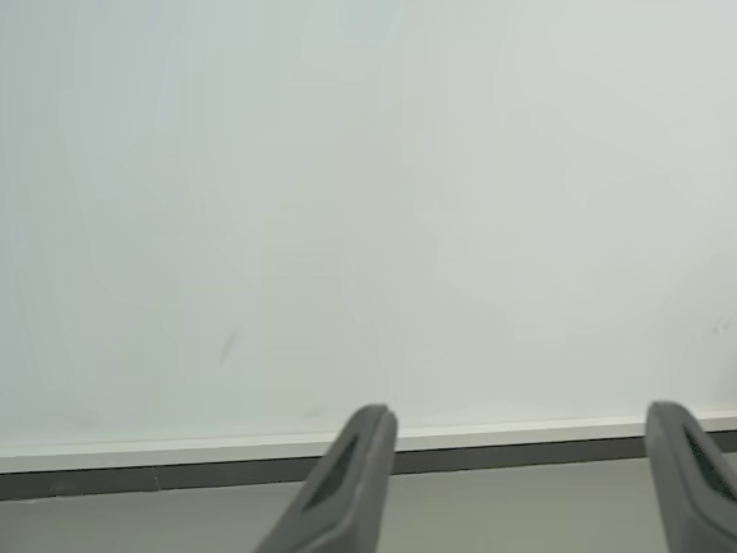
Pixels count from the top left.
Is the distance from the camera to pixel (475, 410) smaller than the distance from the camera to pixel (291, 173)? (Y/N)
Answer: N.
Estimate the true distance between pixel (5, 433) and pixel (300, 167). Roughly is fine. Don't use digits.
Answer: Forty-four centimetres.
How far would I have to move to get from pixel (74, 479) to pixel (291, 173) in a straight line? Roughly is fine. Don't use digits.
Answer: Forty-four centimetres.
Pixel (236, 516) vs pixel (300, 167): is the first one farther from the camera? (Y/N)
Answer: Y.
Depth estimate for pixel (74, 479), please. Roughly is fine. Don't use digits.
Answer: Seventy-six centimetres.
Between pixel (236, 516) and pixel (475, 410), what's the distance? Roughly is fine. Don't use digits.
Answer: Thirty centimetres.
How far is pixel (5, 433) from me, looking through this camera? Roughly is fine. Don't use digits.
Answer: Seventy-four centimetres.
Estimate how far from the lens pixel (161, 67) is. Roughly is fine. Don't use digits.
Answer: Fifty-eight centimetres.
